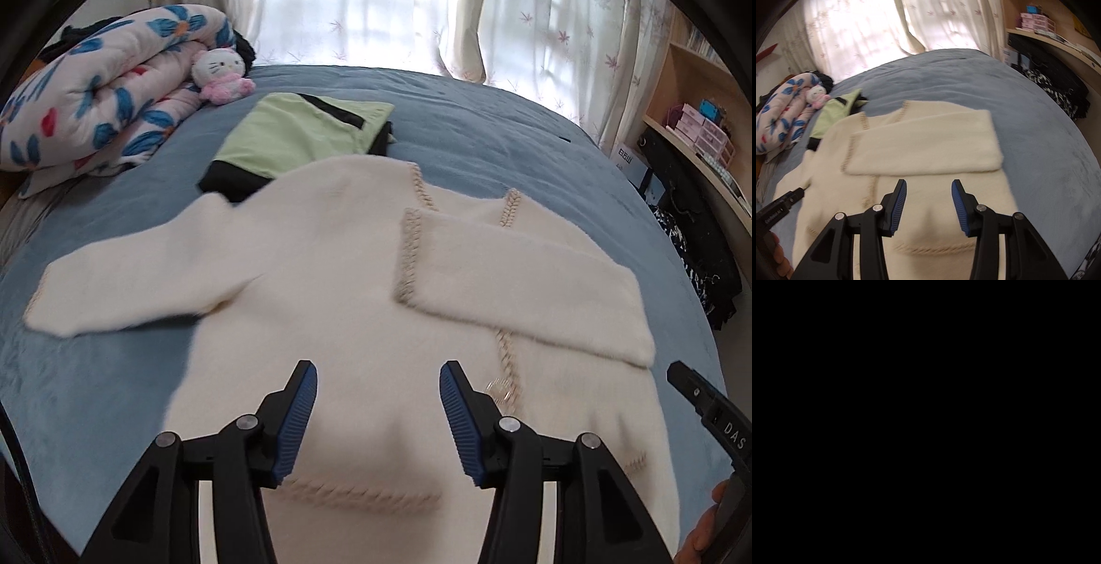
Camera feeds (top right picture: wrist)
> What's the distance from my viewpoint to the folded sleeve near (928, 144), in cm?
Roughly 29.0 cm.
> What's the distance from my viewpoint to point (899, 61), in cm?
Roughly 90.0 cm.
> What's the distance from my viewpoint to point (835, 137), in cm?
Roughly 36.3 cm.
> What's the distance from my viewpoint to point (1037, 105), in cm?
Roughly 31.7 cm.
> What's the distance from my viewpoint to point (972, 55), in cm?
Roughly 70.2 cm.
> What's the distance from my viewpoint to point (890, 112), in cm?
Roughly 42.3 cm.
